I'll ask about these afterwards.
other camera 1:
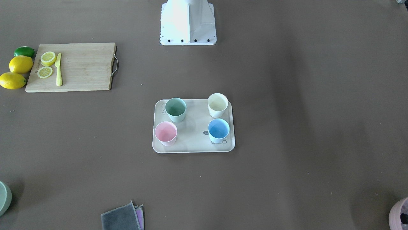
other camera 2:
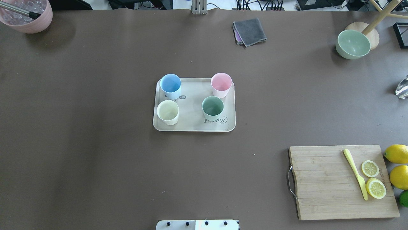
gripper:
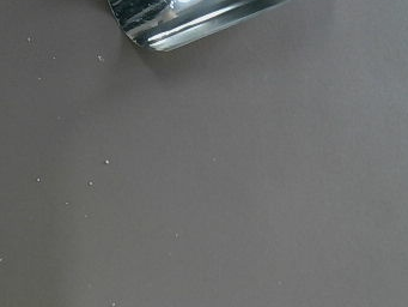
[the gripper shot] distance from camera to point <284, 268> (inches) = 13.6
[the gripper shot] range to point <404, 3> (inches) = 14.0
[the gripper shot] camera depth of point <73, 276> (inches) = 13.2
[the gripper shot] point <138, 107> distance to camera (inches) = 13.4
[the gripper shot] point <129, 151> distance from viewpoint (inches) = 13.4
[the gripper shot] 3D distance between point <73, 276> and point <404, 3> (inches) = 10.5
